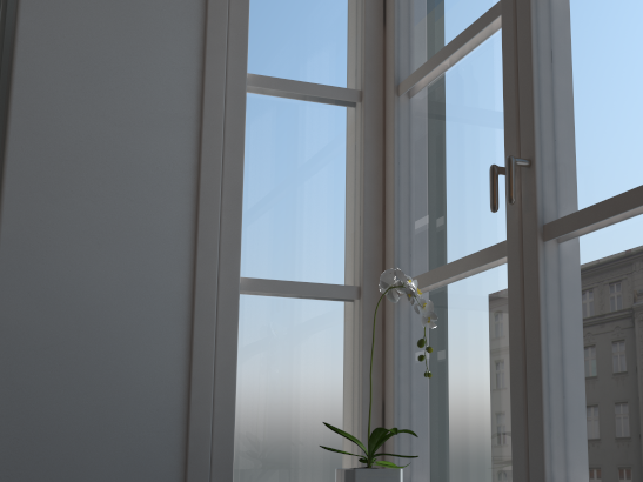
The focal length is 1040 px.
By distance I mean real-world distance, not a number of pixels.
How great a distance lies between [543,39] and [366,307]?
17.2 metres

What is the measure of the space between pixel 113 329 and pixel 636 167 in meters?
25.6

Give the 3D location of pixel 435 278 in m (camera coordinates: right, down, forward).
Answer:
(0.27, 0.09, 2.41)

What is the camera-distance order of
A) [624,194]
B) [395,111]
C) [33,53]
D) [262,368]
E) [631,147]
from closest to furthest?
[624,194] < [33,53] < [395,111] < [631,147] < [262,368]

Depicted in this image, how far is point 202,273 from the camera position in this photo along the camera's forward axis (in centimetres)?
250

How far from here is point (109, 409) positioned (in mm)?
2380

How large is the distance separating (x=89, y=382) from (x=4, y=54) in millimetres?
791

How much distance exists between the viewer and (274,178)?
30539 mm

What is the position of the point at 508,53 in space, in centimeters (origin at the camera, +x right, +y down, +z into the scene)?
(39, -39, 214)

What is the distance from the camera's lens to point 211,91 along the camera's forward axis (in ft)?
8.55

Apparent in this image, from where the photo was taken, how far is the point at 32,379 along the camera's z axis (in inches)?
92.0

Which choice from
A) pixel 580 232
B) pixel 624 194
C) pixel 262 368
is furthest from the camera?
pixel 262 368

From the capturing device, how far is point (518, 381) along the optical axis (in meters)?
1.99

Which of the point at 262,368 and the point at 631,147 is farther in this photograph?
the point at 262,368

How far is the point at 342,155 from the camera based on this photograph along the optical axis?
3105 centimetres

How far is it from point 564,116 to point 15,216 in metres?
34.1

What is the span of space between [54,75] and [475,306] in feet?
84.6

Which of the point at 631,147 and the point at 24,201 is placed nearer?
the point at 24,201

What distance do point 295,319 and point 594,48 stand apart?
11.4 m

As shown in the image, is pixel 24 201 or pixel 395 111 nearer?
pixel 24 201

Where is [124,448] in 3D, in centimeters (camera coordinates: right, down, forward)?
(-45, 47, 237)

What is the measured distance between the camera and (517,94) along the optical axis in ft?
6.88

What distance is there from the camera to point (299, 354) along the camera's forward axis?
30376 mm
